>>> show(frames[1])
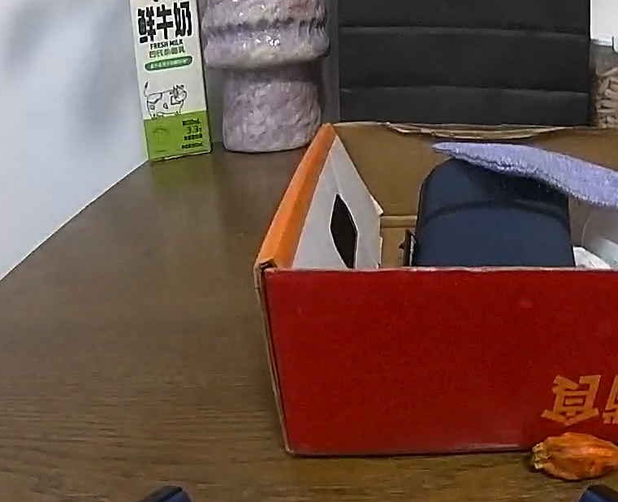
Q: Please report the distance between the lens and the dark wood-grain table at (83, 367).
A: The distance from the camera to the dark wood-grain table at (83, 367) is 0.276 m.
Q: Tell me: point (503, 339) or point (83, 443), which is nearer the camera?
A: Between point (503, 339) and point (83, 443), the one closer to the camera is point (503, 339).
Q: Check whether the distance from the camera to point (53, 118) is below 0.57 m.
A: no
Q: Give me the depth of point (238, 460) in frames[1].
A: The depth of point (238, 460) in frames[1] is 0.207 m.
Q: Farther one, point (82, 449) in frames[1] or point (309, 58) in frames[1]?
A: Of the pair point (82, 449) in frames[1] and point (309, 58) in frames[1], the one farther out is point (309, 58) in frames[1].
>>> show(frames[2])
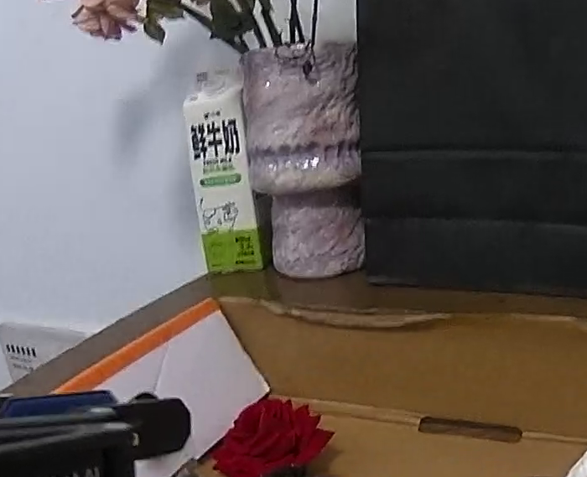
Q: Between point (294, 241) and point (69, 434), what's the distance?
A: The real-world distance between point (294, 241) and point (69, 434) is approximately 0.532 m.
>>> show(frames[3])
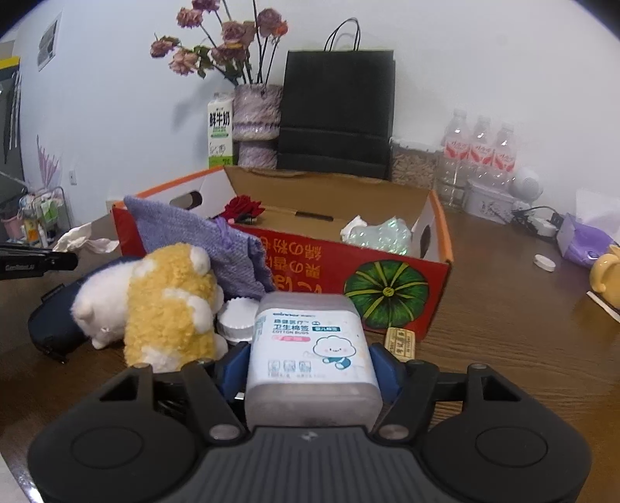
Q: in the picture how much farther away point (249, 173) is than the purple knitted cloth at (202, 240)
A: Relative to the purple knitted cloth at (202, 240), point (249, 173) is further back by 0.248 m.
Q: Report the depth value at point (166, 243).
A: Seen from the camera, point (166, 243) lies at a depth of 0.202 m.
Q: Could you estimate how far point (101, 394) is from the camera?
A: Point (101, 394) is at a depth of 0.061 m.
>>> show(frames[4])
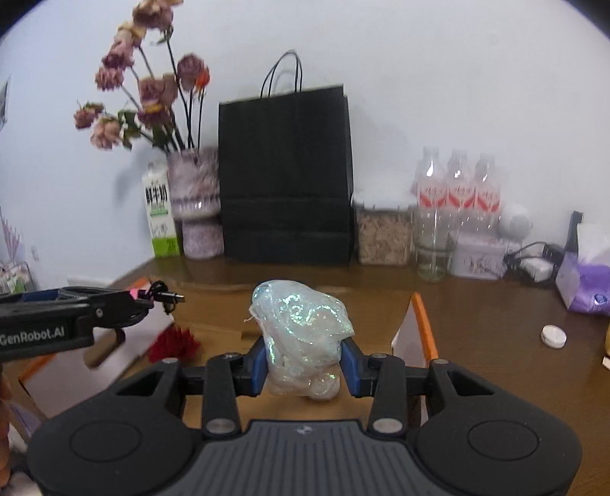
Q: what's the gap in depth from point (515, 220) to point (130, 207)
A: Relative to the camera, point (130, 207) is deeper than point (515, 220) by 0.278 m.
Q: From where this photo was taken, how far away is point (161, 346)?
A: From the viewpoint of this photo, point (161, 346) is 0.268 m away.
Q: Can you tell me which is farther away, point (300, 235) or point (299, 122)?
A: Of point (300, 235) and point (299, 122), the one with the larger depth is point (300, 235).
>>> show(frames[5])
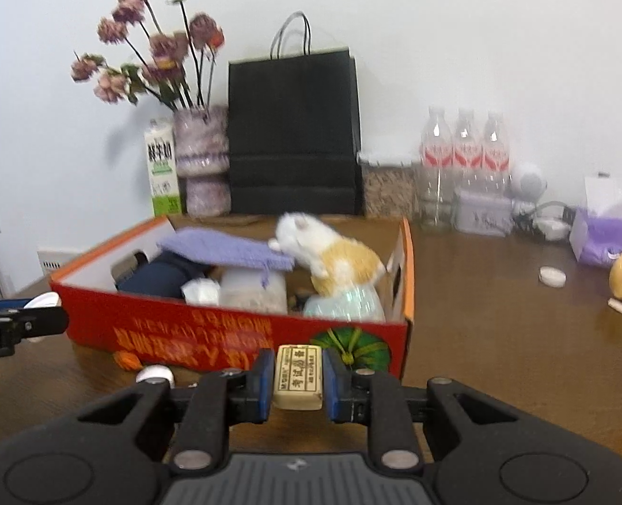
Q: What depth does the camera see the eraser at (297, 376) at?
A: The distance from the camera to the eraser at (297, 376) comes out to 0.110 m.
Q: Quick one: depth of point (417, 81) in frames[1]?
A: The estimated depth of point (417, 81) in frames[1] from the camera is 0.592 m.
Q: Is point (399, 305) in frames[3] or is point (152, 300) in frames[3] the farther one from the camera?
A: Of point (399, 305) in frames[3] and point (152, 300) in frames[3], the one with the larger depth is point (399, 305) in frames[3].
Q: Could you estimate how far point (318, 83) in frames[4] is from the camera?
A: Looking through the camera, point (318, 83) in frames[4] is about 0.492 m away.
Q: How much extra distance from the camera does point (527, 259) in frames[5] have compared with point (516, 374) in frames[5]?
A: The camera's distance to point (527, 259) in frames[5] is greater than its distance to point (516, 374) in frames[5] by 0.223 m.
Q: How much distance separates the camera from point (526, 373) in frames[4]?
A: The photo places point (526, 373) in frames[4] at a depth of 0.227 m.
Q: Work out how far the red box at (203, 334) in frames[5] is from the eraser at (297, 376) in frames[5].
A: In the real scene, the red box at (203, 334) in frames[5] and the eraser at (297, 376) in frames[5] are separated by 0.151 m, point to point.
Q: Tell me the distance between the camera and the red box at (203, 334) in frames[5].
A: The distance from the camera to the red box at (203, 334) in frames[5] is 0.241 m.
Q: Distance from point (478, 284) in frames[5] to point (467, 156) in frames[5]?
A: The Euclidean distance from point (467, 156) in frames[5] to point (478, 284) in frames[5] measures 0.338 m.
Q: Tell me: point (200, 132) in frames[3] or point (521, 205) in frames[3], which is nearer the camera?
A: Of the two, point (200, 132) in frames[3] and point (521, 205) in frames[3], the one nearest the camera is point (521, 205) in frames[3].
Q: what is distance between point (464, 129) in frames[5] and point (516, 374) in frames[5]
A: The straight-line distance between point (464, 129) in frames[5] and point (516, 374) in frames[5] is 0.540 m.
